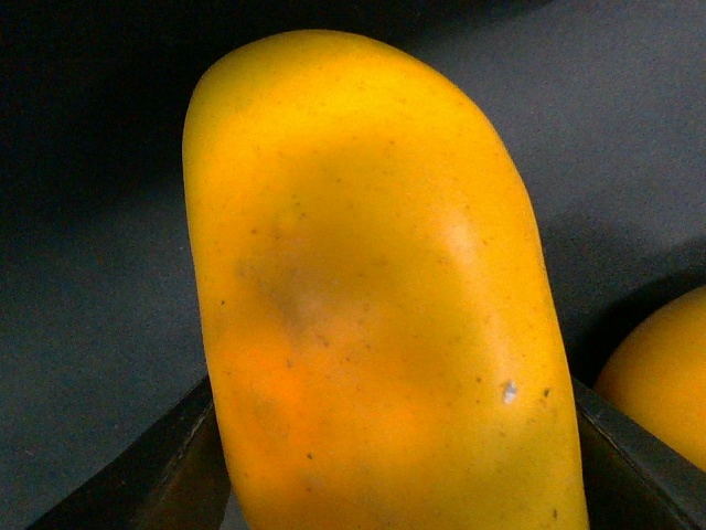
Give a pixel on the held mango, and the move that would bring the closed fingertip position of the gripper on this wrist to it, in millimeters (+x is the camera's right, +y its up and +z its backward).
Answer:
(662, 375), offset (53, 2, 15)

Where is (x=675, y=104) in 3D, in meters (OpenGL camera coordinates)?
(0.079, 0.041, -0.107)

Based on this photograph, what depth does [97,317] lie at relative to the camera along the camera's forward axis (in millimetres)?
115

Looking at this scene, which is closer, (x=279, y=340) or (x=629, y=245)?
(x=279, y=340)

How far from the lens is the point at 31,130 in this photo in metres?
0.110

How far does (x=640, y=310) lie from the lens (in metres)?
0.115

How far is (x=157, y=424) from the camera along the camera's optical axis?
7.4 centimetres

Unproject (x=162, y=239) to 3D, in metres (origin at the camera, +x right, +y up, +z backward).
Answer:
(-0.049, 0.008, -0.112)

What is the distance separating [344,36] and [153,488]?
0.074 m

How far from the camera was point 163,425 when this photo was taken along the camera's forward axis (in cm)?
7.4

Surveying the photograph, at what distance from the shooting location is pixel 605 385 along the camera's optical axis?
0.099 m

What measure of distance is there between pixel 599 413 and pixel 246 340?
64mm

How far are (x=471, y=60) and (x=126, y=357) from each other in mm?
116

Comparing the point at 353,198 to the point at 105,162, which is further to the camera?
the point at 105,162

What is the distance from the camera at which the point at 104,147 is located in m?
0.111

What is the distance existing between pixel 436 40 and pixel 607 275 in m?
0.073

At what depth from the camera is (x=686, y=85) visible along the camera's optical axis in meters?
0.106
